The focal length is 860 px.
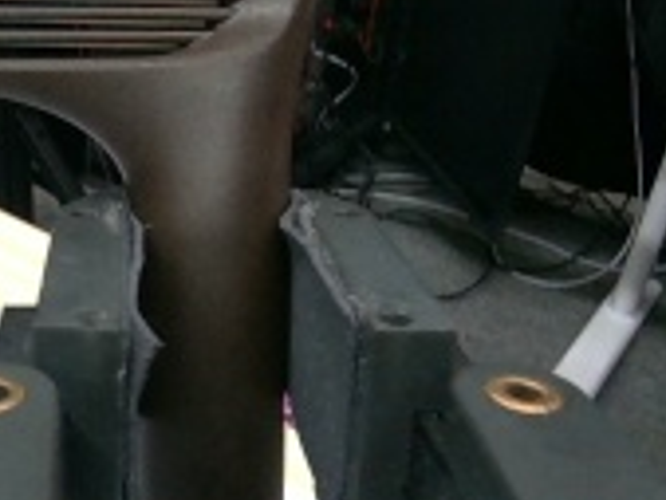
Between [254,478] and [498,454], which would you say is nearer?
[498,454]

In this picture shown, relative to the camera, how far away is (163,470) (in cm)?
8.9

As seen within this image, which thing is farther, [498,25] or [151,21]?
[498,25]

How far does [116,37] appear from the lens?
8.1 centimetres

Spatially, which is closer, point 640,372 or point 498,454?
point 498,454

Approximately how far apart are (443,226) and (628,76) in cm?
43.5

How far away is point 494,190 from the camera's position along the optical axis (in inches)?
64.31

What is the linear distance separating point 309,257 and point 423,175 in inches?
76.60

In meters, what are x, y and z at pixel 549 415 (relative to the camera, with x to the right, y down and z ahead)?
(0.016, 0.013, 0.071)

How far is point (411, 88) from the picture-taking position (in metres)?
1.897

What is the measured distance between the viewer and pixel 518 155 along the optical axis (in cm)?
155.1

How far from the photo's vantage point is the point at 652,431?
141.3 centimetres

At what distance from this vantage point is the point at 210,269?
8.5 cm

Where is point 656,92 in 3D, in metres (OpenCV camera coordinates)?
(0.576, -0.293, 1.732)

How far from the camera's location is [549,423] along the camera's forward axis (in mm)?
70

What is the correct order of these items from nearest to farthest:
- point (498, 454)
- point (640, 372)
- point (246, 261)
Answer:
point (498, 454)
point (246, 261)
point (640, 372)

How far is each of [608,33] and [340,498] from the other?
1.761 metres

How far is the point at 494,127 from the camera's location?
1605 mm

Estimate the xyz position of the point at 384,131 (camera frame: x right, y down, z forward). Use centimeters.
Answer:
(10.7, -27.2, 202.8)

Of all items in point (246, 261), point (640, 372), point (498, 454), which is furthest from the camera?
point (640, 372)

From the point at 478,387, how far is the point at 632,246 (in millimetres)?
1565

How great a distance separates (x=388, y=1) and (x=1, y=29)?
1.876 metres

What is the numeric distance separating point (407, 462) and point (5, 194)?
1394 mm
